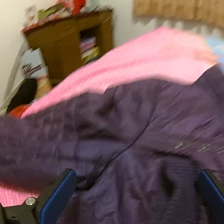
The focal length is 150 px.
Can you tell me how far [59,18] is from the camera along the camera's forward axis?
1.138 meters

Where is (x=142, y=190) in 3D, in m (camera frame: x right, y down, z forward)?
(0.030, 0.080, 0.130)

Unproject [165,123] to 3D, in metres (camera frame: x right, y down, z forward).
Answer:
(0.074, 0.015, 0.195)

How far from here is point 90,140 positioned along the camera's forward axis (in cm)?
17.6

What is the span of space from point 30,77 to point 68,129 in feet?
5.176

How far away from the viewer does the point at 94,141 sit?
6.84 inches

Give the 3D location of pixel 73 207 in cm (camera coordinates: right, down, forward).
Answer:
(-4.5, 9.9, 12.8)

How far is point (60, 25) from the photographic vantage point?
1185 millimetres

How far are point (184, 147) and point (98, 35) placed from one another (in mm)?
2026

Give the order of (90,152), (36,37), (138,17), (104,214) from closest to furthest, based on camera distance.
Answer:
(104,214)
(90,152)
(36,37)
(138,17)

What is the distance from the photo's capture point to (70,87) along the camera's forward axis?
351mm

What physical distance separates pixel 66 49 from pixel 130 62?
3.898 feet

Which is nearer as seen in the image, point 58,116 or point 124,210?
point 124,210

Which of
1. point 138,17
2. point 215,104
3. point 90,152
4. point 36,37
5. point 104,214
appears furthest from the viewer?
point 138,17

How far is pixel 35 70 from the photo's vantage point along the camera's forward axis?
1.483 meters

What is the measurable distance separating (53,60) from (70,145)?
1486 mm

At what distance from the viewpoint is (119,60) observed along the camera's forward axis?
1.481 ft

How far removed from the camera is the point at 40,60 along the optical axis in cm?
143.9

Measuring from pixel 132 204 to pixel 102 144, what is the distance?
0.076 m

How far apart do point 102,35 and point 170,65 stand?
5.730 ft

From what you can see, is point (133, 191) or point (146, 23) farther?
point (146, 23)

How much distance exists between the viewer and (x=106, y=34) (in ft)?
6.229

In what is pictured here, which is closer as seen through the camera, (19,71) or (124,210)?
(124,210)
